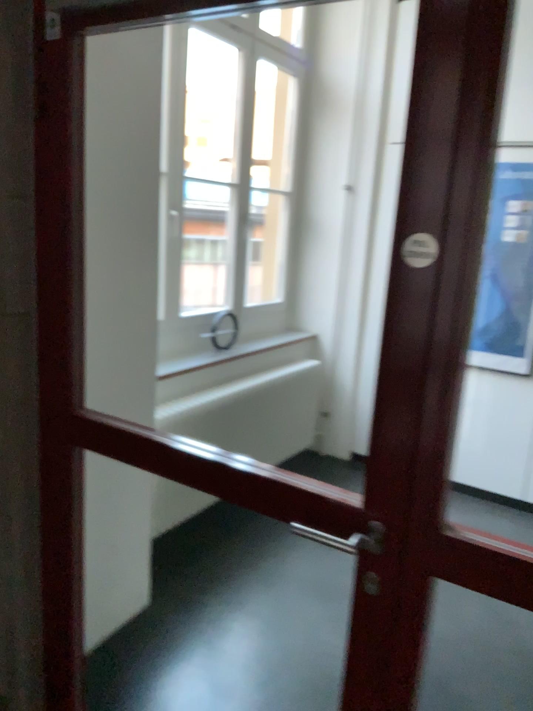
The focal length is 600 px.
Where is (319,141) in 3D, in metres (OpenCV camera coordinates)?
(0.36, -1.38, 3.99)

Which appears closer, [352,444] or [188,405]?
[188,405]

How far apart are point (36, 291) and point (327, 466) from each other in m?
2.78

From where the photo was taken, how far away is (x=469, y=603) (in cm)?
262

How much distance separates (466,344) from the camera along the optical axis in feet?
3.43

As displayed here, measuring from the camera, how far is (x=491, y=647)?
241 centimetres

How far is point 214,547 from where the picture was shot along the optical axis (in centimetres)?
298

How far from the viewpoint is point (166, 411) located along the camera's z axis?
2811 millimetres

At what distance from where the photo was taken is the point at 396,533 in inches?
45.2

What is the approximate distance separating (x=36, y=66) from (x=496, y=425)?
3195mm

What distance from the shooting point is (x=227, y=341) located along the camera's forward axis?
145 inches

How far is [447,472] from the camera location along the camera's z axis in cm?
110

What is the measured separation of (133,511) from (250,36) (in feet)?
9.04

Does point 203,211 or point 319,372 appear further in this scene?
point 203,211

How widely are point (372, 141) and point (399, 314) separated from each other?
296 cm

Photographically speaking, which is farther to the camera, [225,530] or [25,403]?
[225,530]

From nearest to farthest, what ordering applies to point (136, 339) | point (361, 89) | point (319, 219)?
point (136, 339)
point (361, 89)
point (319, 219)

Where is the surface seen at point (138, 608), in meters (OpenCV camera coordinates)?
(-0.53, 1.09, 2.51)

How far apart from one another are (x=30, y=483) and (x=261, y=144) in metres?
3.10

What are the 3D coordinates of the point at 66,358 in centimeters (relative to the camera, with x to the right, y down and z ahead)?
(-53, 3, 160)

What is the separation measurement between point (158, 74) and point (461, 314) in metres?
1.54

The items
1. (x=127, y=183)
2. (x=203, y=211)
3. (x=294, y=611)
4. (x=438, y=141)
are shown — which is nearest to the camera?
(x=438, y=141)

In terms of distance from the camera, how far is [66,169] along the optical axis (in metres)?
1.50
